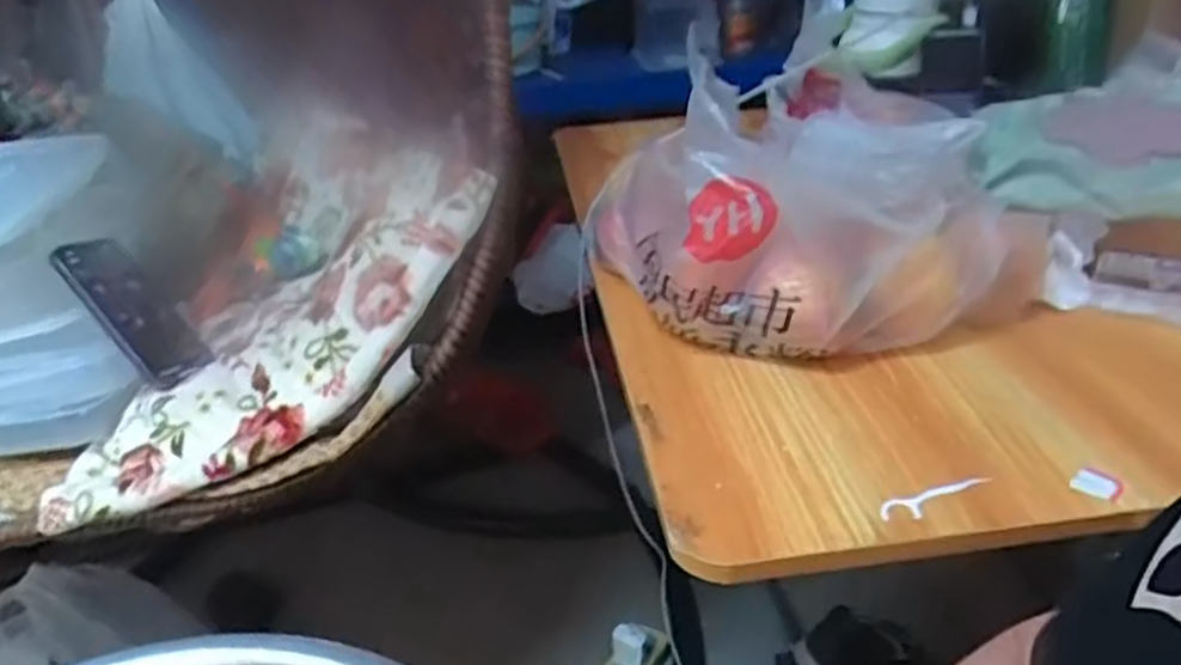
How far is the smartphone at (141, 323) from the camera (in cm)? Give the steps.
Opposite edges: (77, 242), (186, 377)
Physical size across the view ≈ 16.8 cm
Apparent size = √((186 − 77)² + (377 − 242)²) = 174 px
Focal length ≈ 850 px
Distance = focal length × physical size ÷ apparent size = 850 × 16.8 ÷ 174 = 82.1 cm
